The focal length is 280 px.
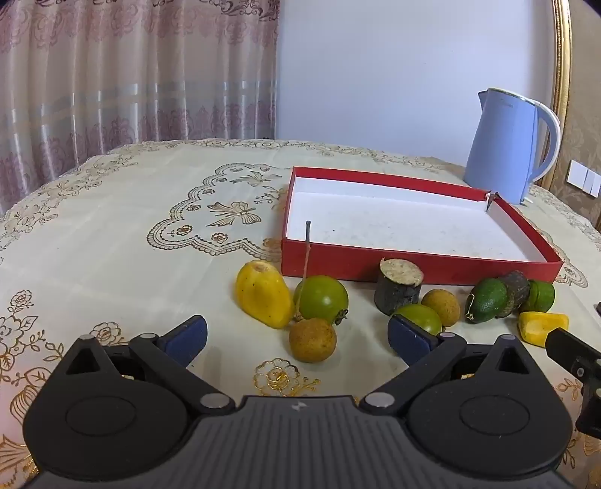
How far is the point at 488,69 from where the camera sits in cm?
75.1

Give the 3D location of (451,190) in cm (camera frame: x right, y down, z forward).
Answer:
(23.0, -9.0, 37.2)

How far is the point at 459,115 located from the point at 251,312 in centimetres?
122.8

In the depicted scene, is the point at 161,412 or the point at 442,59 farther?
the point at 442,59

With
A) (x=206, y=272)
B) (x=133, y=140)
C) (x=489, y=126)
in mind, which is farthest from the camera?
(x=133, y=140)

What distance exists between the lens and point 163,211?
1.030 feet

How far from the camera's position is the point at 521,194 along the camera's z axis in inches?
17.85

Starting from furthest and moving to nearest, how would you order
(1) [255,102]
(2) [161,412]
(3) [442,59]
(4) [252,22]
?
(1) [255,102], (4) [252,22], (3) [442,59], (2) [161,412]

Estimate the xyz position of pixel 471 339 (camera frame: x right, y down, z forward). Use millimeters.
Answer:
(129, 67, 174)

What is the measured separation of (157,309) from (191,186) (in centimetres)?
25.1

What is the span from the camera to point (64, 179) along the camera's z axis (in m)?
0.424

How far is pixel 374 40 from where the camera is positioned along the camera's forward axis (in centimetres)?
94.6

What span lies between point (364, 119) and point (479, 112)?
526 mm

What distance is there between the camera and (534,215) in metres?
0.420

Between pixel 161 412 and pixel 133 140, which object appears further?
pixel 133 140

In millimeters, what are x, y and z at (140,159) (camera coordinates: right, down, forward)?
(-333, -191, 505)

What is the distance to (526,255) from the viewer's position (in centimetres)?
27.9

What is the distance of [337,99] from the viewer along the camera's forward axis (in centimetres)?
115.7

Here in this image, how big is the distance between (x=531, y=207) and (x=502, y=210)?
0.799 feet

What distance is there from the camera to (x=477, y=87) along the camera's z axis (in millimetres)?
832

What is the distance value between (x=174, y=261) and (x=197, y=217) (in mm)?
84

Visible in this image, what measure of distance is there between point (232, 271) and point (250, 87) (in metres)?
1.235

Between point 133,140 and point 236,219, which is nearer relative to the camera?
point 236,219
